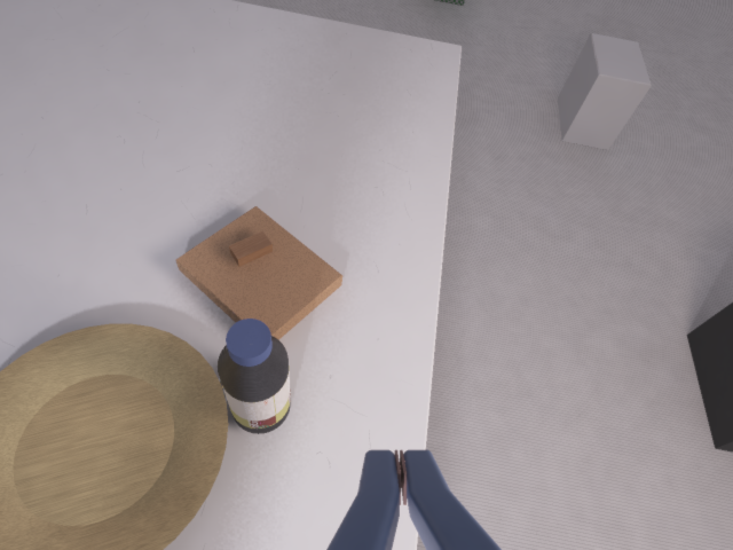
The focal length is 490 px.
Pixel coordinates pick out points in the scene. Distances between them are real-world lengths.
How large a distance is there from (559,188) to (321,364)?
65.63 inches

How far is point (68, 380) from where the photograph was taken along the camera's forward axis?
42.4cm

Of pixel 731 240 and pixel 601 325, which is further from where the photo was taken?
pixel 731 240

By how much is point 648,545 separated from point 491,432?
1.445ft

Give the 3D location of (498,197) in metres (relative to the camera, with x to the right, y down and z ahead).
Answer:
(0.491, -0.287, 1.808)

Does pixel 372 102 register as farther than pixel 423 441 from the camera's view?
Yes

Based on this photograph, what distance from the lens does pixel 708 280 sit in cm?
169.3

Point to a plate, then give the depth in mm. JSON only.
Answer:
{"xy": [108, 440], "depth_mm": 402}

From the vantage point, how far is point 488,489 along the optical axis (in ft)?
3.99

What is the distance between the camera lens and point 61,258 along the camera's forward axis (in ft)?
1.64

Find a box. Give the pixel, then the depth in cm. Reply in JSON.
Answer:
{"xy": [262, 280], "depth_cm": 48.7}

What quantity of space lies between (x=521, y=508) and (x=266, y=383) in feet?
3.57

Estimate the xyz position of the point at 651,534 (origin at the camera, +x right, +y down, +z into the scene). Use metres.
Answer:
(0.701, 0.639, 1.200)

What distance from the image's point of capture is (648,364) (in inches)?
58.00

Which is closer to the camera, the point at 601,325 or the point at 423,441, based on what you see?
the point at 423,441

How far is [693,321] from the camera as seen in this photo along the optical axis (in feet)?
5.20

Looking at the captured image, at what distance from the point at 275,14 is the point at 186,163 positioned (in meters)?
0.37

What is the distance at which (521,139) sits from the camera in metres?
2.02

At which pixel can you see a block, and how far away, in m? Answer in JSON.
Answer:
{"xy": [251, 249], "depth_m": 0.491}

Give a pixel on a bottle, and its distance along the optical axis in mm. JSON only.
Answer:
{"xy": [255, 376], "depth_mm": 340}

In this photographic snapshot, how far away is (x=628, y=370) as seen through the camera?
1454mm
